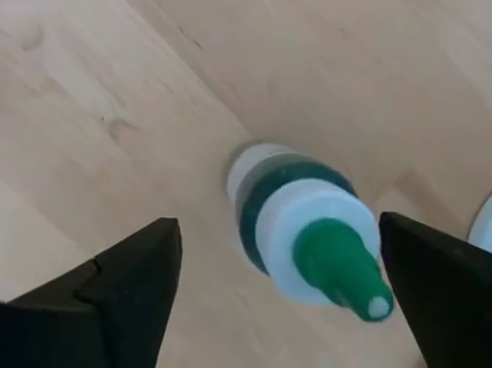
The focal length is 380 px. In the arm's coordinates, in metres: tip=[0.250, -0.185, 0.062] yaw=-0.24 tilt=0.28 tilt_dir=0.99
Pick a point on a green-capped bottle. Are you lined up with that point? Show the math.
Green-capped bottle: at (308, 236)
Going straight down, the gripper lands at: (279, 225)
Offset right in the image: about 0.004 m
Offset up in the image: about 0.002 m
Image right, in the arm's axes = (cos(yaw), sin(yaw)) = (cos(-0.24), sin(-0.24)) = (0.971, -0.238)
Image up, in the arm's axes = (-sin(yaw), cos(yaw)) = (0.238, 0.971)
Move = offset right * image right + offset up * image up = 0.004 * (0.971, -0.238) + 0.002 * (0.238, 0.971) = (0.004, 0.001) m
Goal = tip + move = (0.250, -0.185) + (0.004, 0.001) = (0.254, -0.184) m
Length of the move = sqrt(0.004^2 + 0.001^2) = 0.004 m
Lined up (within 0.02 m)? 0.004 < 0.02, so yes
